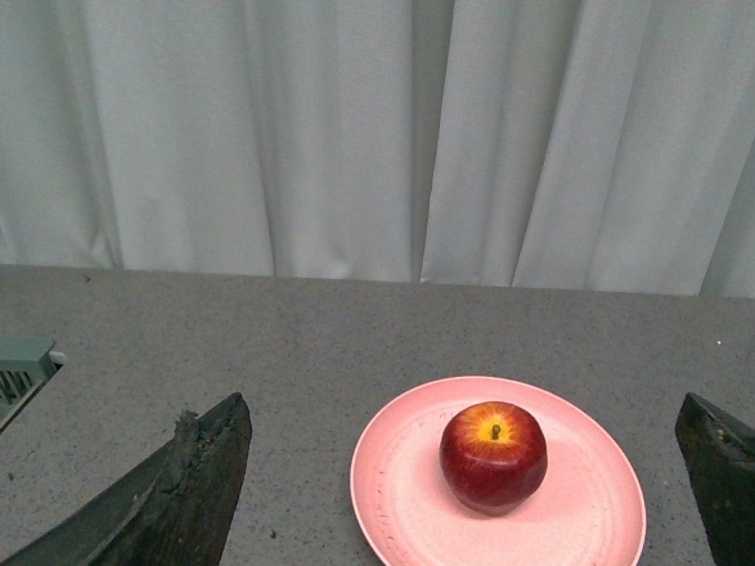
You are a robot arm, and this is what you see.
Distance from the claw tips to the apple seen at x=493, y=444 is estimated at 11 inches.
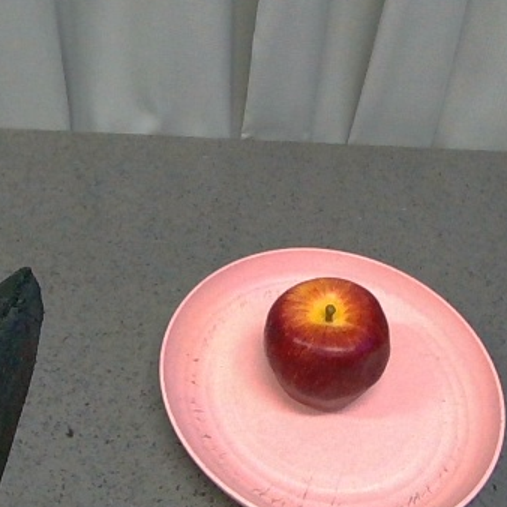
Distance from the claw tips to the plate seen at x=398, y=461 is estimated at 13 inches.
